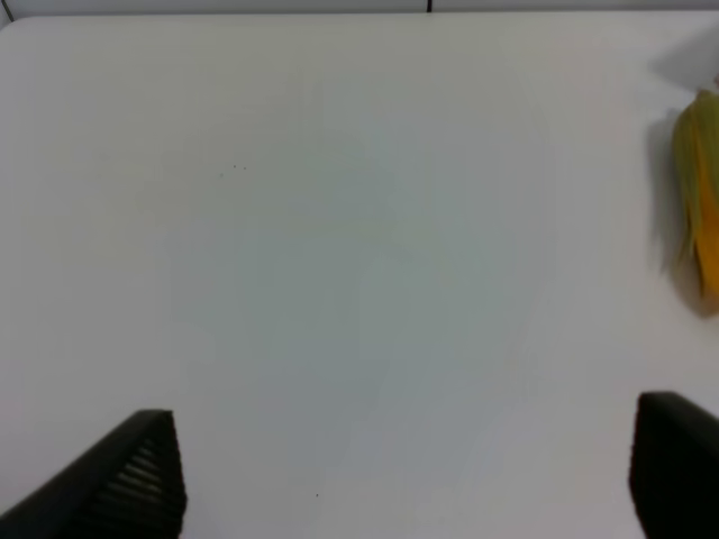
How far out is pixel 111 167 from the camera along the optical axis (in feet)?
1.76

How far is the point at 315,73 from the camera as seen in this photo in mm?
622

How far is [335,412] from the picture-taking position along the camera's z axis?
0.41m

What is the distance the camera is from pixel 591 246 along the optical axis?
496 millimetres

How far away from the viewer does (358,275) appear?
1.555ft

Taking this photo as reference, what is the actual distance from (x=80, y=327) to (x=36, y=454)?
8.6 cm

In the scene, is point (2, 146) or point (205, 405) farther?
point (2, 146)

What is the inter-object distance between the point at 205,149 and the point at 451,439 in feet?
1.01

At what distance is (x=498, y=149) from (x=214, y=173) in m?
0.23

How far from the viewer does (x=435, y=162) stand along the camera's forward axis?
1.805 feet

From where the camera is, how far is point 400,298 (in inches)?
18.22

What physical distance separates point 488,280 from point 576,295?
60 millimetres

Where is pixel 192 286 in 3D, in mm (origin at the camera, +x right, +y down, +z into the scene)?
(-118, 9, 464)

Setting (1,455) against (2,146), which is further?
(2,146)

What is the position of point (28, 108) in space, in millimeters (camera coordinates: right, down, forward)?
(-284, -139, 580)

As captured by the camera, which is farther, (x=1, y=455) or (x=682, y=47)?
(x=682, y=47)

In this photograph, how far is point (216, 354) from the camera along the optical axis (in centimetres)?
43.1
